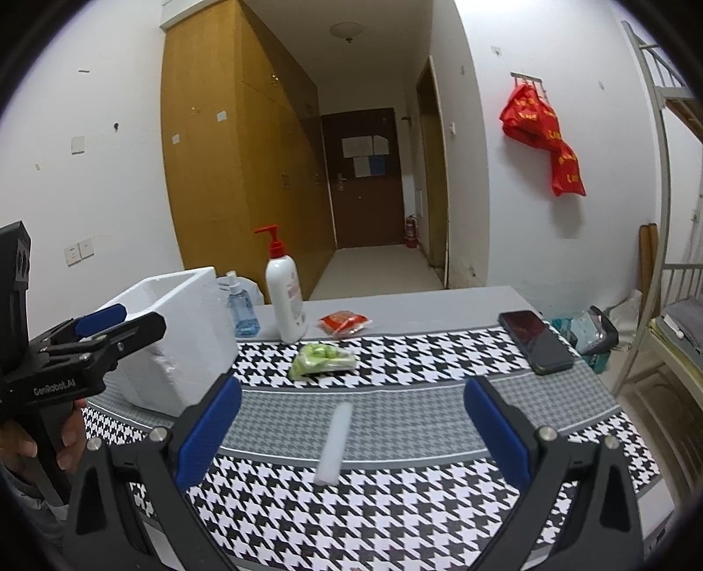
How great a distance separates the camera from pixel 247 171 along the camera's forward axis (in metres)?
1.347

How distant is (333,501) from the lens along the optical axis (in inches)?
7.79

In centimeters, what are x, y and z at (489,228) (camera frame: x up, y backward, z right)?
(35.7, -120.9, 69.9)

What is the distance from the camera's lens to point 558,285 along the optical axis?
1268mm

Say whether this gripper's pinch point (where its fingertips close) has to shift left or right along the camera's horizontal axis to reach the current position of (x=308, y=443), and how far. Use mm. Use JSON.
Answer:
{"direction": "left", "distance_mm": 49}

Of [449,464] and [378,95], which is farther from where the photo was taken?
[378,95]

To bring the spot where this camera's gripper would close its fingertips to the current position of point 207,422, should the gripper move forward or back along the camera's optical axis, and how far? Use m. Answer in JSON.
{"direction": "back", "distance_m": 0.054}

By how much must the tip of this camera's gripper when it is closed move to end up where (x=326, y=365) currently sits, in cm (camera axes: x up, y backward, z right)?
(-5.5, -23.3, -3.6)

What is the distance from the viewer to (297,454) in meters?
0.253

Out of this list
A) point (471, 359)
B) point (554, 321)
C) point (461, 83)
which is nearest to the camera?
point (471, 359)

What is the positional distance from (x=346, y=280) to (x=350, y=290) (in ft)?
0.939

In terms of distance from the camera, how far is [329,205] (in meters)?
3.718

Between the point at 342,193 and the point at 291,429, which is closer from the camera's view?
the point at 291,429

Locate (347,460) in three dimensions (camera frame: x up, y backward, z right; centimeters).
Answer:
(-16.7, -24.2, -0.4)

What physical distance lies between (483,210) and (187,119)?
181.3 cm

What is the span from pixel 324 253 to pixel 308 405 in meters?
3.009

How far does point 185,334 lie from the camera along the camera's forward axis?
30.4 cm

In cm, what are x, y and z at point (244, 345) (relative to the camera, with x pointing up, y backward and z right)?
(-8.8, -47.0, -20.1)

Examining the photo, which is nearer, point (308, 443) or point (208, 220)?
point (308, 443)

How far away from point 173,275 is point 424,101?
2.837m

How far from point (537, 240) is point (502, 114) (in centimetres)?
68.4

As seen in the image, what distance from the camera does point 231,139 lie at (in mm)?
1205

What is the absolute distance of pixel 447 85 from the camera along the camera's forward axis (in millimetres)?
1304

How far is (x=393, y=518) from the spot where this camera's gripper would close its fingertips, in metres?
0.166

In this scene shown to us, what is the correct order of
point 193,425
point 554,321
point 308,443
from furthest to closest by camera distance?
point 554,321
point 308,443
point 193,425

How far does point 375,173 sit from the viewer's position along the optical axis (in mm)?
3541

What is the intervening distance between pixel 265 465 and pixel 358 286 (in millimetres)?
2462
